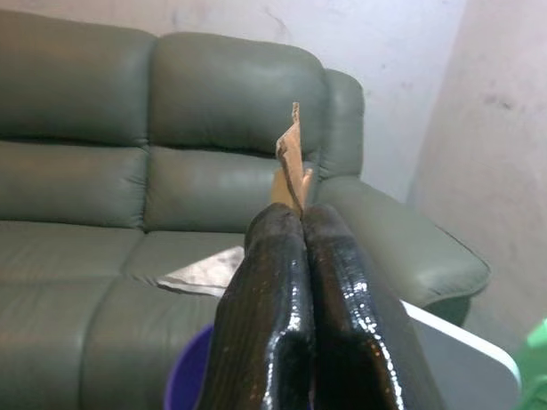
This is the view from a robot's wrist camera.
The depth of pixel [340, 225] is 81 millimetres.
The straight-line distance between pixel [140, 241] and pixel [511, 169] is 1079 millimetres.
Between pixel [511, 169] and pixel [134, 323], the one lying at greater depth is pixel [511, 169].
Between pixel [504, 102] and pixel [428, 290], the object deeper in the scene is pixel [504, 102].
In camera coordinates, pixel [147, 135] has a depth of 1052 millimetres.
